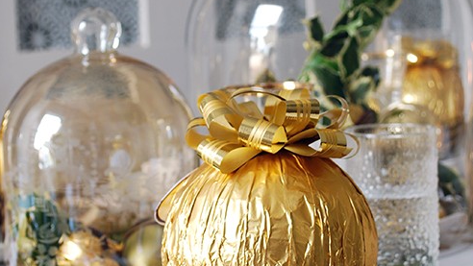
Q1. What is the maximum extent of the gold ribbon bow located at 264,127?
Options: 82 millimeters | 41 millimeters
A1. 82 millimeters

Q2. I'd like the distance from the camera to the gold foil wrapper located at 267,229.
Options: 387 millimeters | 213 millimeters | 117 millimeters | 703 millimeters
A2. 703 millimeters

